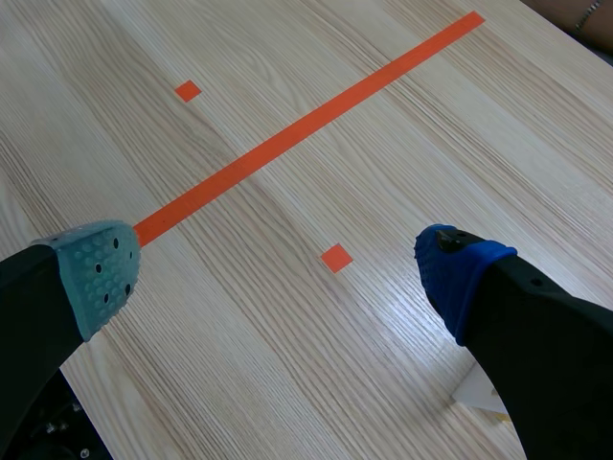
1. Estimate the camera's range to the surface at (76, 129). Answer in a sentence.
The surface at (76, 129) has a depth from the camera of 336 millimeters.
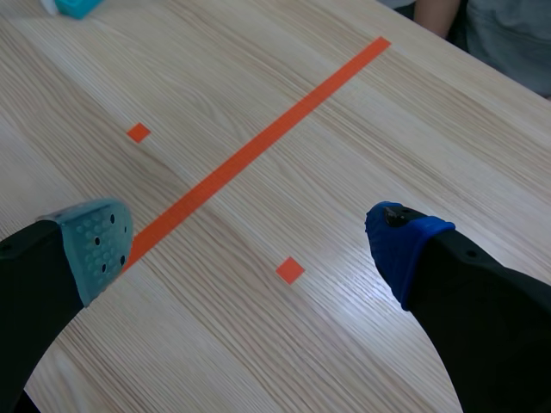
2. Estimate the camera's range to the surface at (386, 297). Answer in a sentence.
The surface at (386, 297) has a depth from the camera of 305 millimeters.
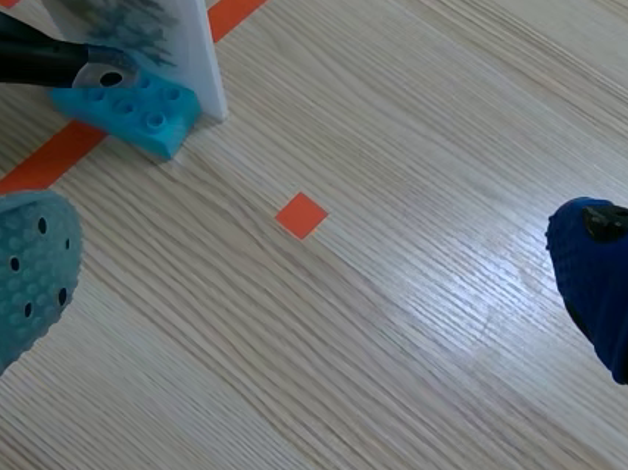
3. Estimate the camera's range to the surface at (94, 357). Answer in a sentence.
The surface at (94, 357) has a depth from the camera of 270 millimeters.
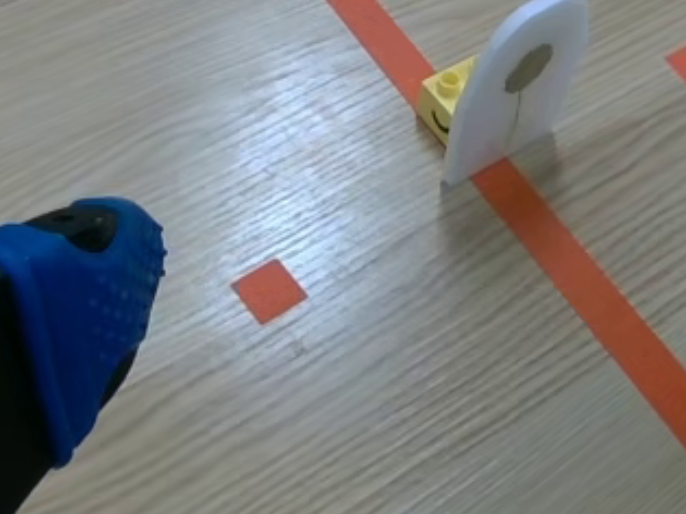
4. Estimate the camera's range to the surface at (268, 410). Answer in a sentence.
The surface at (268, 410) has a depth from the camera of 290 millimeters.
